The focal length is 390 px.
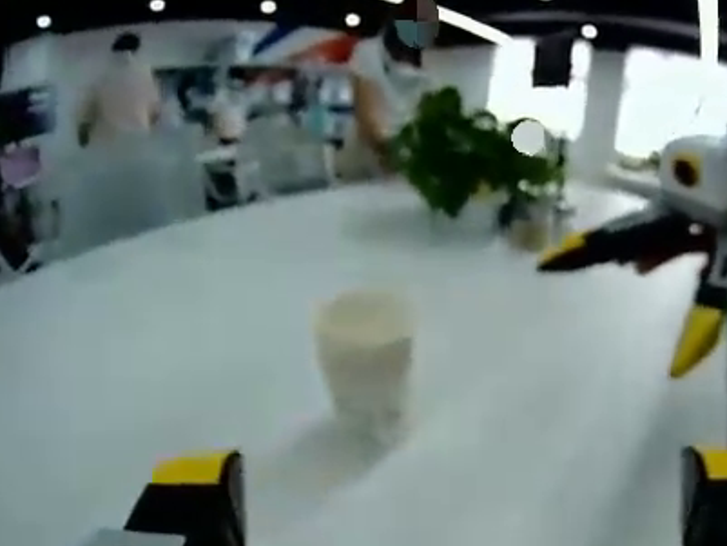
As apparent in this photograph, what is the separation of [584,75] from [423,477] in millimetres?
5551

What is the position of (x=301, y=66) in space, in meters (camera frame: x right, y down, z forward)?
(-1.017, -2.903, 4.910)

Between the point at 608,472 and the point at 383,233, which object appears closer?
the point at 608,472

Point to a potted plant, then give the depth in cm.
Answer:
(459, 153), 69.6 cm

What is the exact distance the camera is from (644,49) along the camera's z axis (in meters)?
3.37

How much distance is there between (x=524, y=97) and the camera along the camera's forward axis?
475.5 centimetres

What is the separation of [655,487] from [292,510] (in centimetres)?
29.4

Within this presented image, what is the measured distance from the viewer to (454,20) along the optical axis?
4505 mm

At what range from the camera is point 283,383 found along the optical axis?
385 millimetres

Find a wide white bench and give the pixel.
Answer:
(106, 389)

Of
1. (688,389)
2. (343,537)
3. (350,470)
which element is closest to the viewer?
(343,537)

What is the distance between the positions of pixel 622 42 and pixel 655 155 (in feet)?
5.93

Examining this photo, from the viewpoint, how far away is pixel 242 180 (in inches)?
100.18

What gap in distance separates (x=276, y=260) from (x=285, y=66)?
16.657 feet

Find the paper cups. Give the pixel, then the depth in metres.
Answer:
(365,361), 0.253 metres

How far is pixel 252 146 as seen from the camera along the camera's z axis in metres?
2.46

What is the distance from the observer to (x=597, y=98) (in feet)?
13.29

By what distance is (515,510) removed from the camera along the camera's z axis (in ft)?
0.75

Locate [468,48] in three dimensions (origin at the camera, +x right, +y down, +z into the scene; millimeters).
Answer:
(1461, -3581, 5194)

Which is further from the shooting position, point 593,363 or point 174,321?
point 174,321
